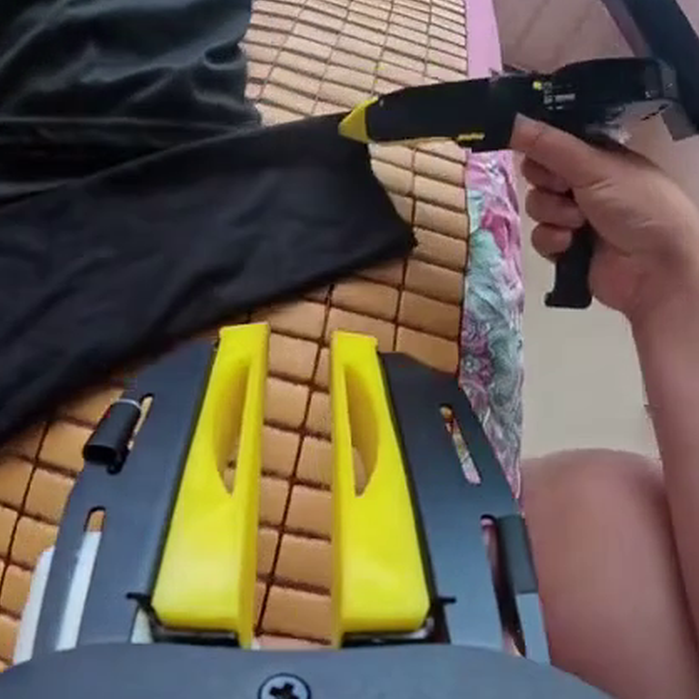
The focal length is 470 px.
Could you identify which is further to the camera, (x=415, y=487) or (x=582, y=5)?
(x=582, y=5)

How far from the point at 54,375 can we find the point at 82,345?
20 millimetres

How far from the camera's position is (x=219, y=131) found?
254 millimetres

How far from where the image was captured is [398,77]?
300mm

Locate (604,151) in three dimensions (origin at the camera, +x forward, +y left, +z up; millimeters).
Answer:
(195, -123, 91)

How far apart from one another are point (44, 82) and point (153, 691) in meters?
0.299

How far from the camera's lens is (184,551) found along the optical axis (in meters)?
0.067

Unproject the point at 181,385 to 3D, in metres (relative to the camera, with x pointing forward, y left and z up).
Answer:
(0.095, 0.035, -0.008)

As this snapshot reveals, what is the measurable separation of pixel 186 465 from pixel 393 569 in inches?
1.58

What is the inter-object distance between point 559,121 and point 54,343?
0.260 metres

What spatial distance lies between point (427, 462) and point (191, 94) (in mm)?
253

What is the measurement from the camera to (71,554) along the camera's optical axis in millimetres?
62

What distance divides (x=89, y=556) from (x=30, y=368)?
167 mm

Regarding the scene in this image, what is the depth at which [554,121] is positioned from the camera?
0.195 m

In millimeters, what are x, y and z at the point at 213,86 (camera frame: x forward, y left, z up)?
(252, 81, 160)

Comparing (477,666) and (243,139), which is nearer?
(477,666)

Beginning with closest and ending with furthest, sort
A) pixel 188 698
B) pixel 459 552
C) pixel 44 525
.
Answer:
pixel 188 698 → pixel 459 552 → pixel 44 525

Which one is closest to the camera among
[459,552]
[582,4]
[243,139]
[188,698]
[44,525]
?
[188,698]

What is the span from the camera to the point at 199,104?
9.66 inches

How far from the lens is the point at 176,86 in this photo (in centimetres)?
23.6

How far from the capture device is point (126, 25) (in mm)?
225

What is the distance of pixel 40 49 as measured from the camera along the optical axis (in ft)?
0.675

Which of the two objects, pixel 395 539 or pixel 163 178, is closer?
pixel 395 539
